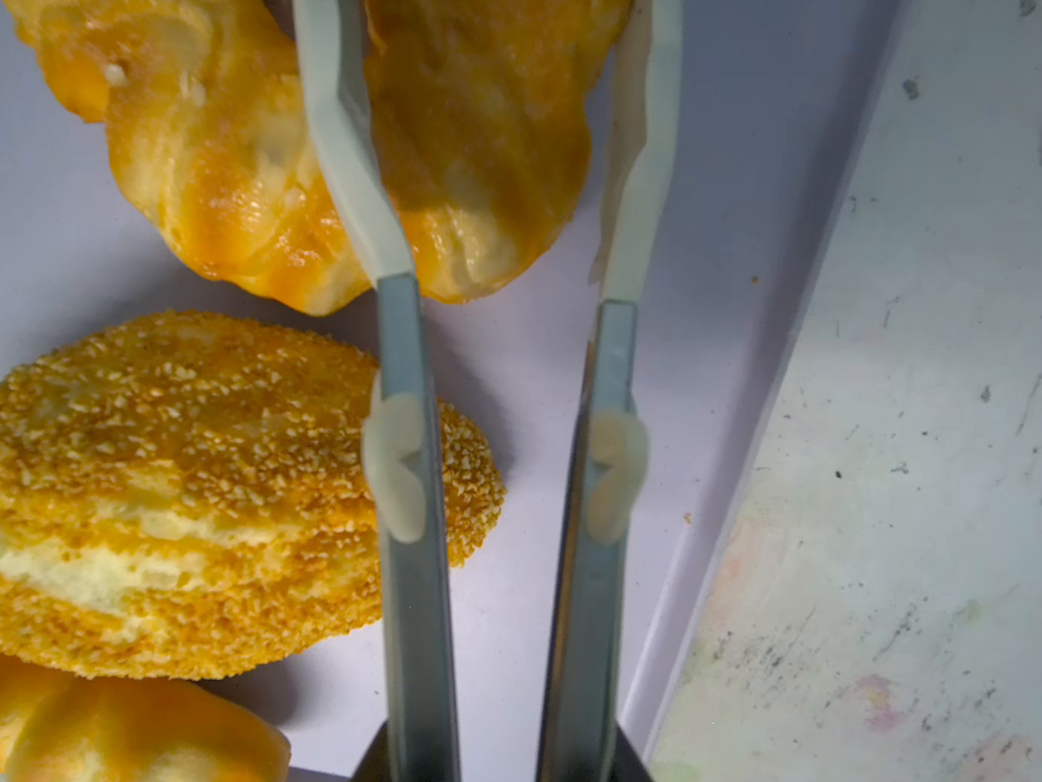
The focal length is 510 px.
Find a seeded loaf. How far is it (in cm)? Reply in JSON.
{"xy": [180, 496], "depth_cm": 11.2}
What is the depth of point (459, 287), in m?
0.12
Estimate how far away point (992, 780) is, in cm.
20.9
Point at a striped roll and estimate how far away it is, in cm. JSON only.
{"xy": [86, 753], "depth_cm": 15.9}
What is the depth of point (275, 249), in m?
0.12
